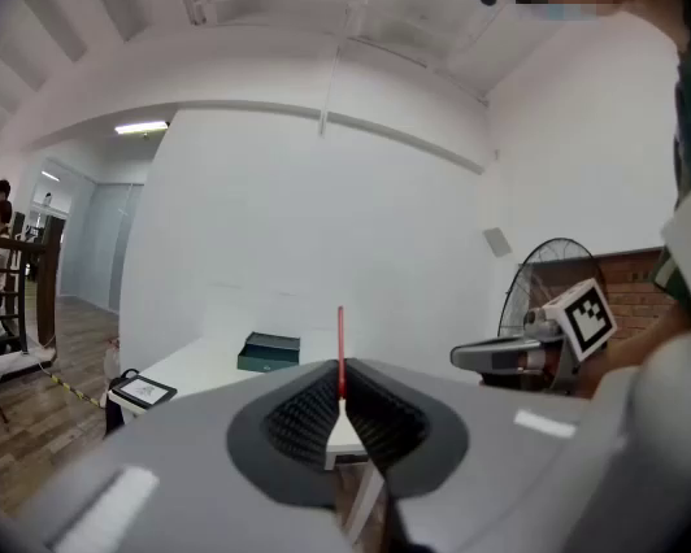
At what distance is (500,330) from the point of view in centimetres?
115.4

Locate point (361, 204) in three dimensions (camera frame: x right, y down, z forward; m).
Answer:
(0.092, -0.395, 1.034)

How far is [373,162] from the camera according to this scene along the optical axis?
3.483 ft

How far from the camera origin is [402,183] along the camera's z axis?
1103 mm

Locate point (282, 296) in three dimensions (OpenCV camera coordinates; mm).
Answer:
(-306, 100, 923)

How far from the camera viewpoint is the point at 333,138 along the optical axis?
100.7 cm

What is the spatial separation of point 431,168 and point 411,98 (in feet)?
1.984

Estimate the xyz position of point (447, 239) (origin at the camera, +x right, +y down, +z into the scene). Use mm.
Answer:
(650, -230, 1166)

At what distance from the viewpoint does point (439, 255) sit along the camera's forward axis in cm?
114.5

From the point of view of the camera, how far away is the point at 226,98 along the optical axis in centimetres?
79.7

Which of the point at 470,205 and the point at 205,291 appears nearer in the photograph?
the point at 205,291

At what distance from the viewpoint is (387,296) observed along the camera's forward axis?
105.2 centimetres

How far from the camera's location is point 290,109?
0.928 meters

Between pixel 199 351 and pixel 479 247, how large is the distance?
1738mm

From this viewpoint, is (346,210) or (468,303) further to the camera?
(468,303)

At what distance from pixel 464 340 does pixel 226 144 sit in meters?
1.891

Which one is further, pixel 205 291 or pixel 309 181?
pixel 309 181

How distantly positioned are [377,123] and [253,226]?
976 mm

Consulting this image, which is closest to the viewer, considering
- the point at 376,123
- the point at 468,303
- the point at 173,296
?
the point at 173,296

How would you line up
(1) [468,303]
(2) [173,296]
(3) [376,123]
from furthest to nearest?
(1) [468,303]
(3) [376,123]
(2) [173,296]

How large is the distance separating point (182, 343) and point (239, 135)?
1.185 m

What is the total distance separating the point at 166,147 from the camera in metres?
0.762

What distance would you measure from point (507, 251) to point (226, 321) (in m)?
1.783
